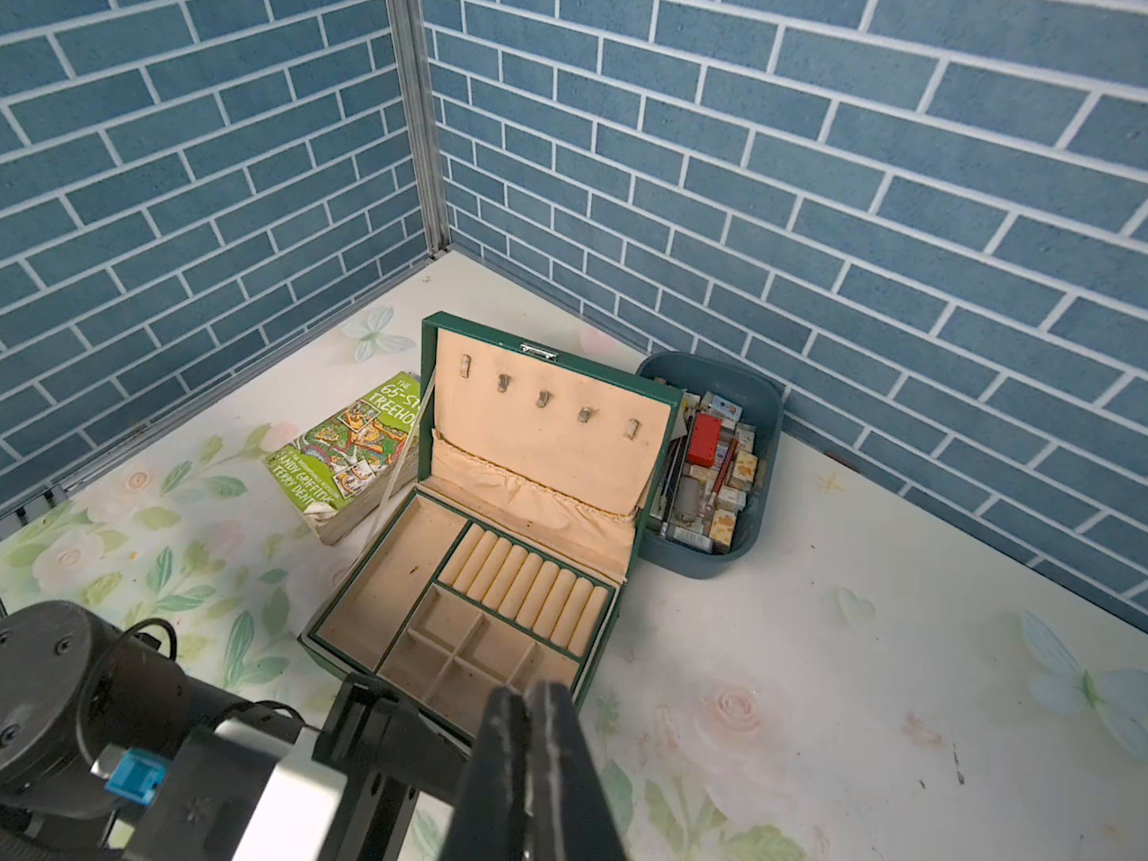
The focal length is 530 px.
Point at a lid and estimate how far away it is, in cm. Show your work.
Pixel: (542, 432)
Endpoints: (424, 412), (656, 488)
Apparent size = √((656 - 424)² + (488 - 412)²) = 244 px
Real size ≈ 23.2 cm
Depth = focal length · real size / apparent size = 530 · 23.2 / 244 = 50.4 cm
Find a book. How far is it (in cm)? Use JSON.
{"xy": [330, 465], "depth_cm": 59.9}
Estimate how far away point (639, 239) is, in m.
0.684
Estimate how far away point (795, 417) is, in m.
0.668
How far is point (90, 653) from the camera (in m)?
0.194
